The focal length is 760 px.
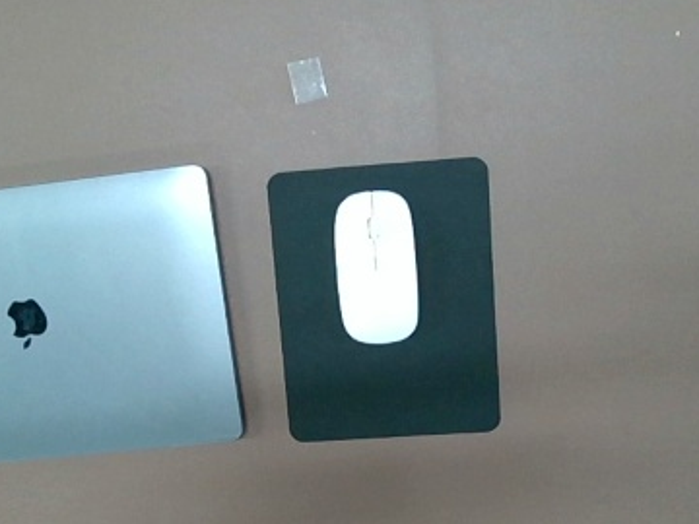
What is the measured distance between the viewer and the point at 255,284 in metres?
0.574

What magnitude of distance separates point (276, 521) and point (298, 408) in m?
0.095

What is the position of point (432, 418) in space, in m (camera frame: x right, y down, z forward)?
(0.064, 0.121, 0.574)

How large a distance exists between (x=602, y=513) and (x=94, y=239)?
0.444 metres

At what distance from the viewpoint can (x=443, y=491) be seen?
1.896 feet

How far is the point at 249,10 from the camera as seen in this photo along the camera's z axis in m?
0.559

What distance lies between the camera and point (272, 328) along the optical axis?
57.6 centimetres

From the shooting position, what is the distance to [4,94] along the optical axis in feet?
1.886

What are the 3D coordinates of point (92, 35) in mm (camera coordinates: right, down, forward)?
(-189, -166, 567)

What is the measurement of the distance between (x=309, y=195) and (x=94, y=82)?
7.11 inches

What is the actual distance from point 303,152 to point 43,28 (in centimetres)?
21.3

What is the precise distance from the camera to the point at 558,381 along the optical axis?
566 mm

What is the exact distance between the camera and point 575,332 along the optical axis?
0.563m

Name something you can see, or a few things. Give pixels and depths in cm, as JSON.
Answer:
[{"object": "mouse", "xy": [377, 268], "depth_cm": 56.6}, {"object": "laptop", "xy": [30, 317], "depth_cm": 57.5}]

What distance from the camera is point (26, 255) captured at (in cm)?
57.2
